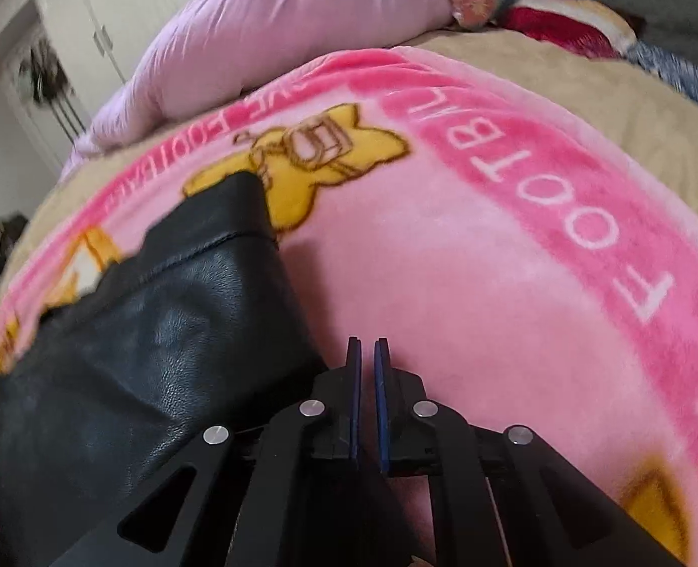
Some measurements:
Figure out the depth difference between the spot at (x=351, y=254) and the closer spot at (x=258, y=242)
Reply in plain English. by 5.1 cm
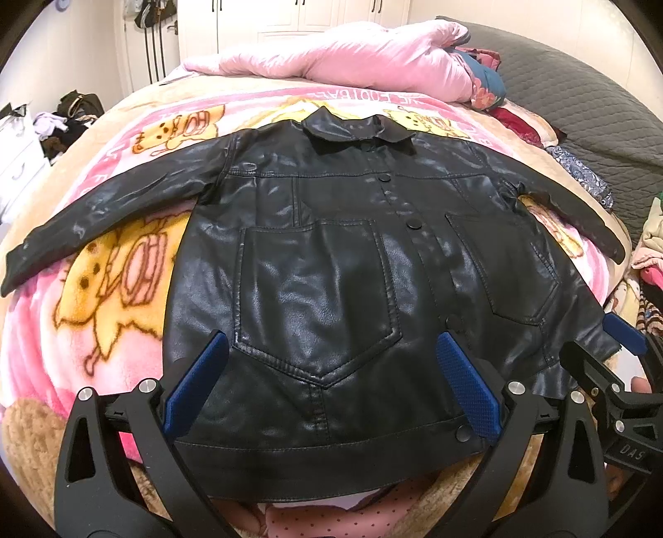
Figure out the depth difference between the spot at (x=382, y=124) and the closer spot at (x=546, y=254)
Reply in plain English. by 17.9 cm
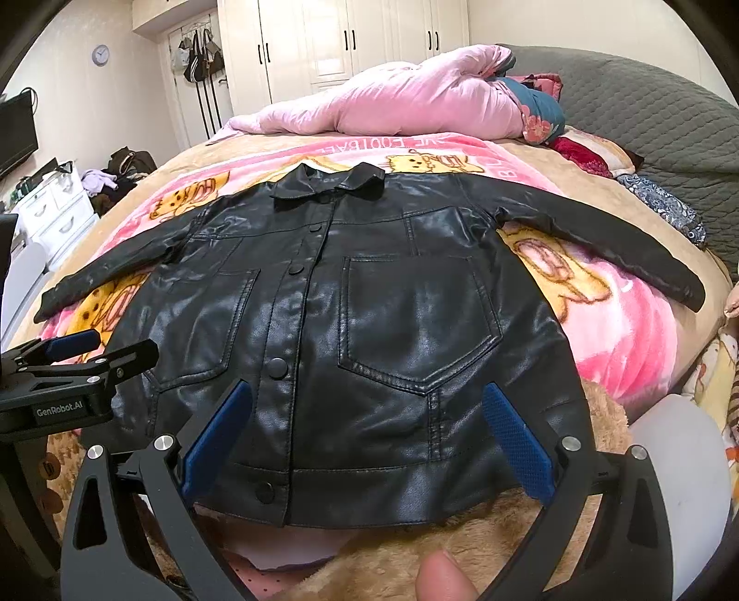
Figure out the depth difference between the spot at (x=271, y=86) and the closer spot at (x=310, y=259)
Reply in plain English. by 168.9 cm
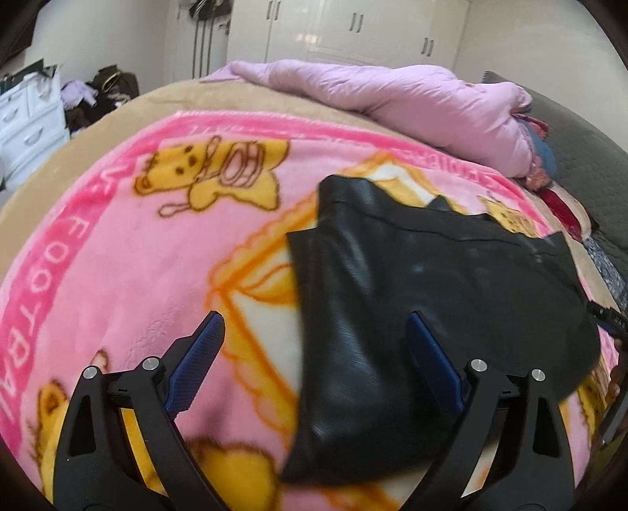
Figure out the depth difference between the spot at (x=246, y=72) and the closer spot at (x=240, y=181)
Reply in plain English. by 74.2 cm
